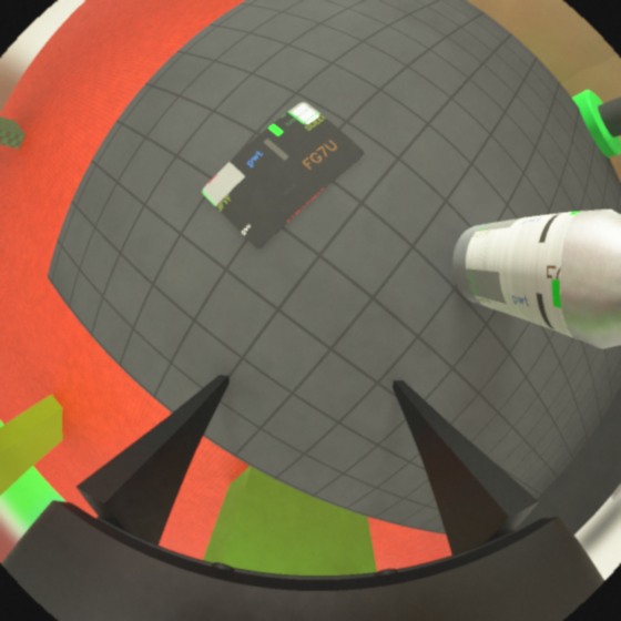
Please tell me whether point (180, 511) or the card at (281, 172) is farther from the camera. point (180, 511)
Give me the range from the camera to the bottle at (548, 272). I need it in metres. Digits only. 0.06
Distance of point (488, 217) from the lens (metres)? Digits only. 0.13
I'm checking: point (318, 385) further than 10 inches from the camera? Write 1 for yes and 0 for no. 0
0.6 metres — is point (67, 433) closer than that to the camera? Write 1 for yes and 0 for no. 0
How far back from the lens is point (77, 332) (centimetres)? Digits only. 91
